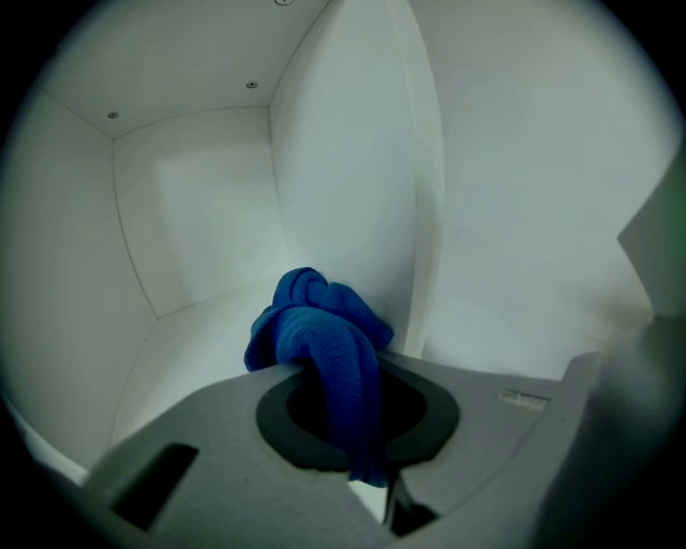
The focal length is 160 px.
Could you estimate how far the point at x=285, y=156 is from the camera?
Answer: Maybe 179mm.
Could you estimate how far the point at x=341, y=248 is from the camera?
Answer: Maybe 143mm.
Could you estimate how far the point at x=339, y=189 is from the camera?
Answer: Maybe 123mm.
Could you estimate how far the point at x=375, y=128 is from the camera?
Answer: Maybe 77mm.
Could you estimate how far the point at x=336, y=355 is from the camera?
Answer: Maybe 77mm.
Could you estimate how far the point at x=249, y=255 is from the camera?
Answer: Maybe 240mm.
